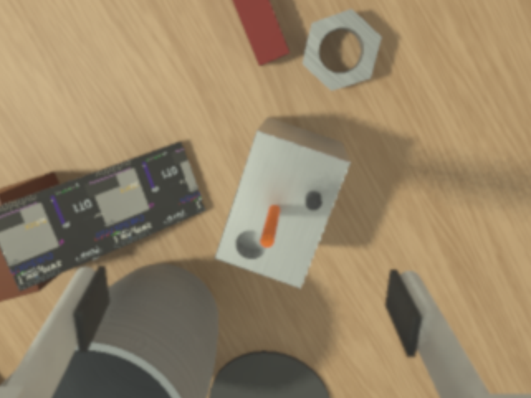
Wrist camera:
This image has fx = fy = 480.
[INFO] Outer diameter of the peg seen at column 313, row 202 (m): 0.008
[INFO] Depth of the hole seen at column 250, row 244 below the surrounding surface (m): 0.013
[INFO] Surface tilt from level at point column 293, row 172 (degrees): 0
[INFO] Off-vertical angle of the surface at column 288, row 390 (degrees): 90
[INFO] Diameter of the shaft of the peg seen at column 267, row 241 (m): 0.006
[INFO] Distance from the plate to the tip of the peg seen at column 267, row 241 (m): 0.045
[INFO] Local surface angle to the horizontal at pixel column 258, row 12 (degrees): 0
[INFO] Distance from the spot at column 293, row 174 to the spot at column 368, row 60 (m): 0.081
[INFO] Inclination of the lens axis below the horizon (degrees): 74
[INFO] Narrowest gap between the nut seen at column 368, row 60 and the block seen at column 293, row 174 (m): 0.028
